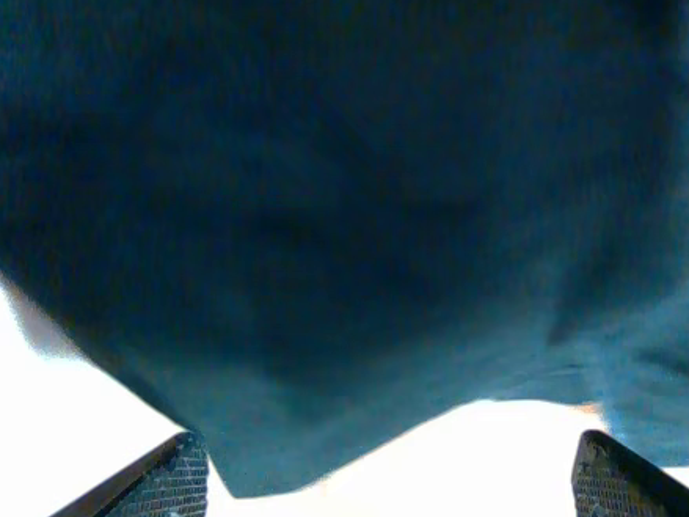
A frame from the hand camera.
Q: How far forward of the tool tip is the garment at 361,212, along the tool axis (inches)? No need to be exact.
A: 1 in
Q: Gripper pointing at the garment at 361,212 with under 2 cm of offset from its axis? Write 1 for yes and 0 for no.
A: 0
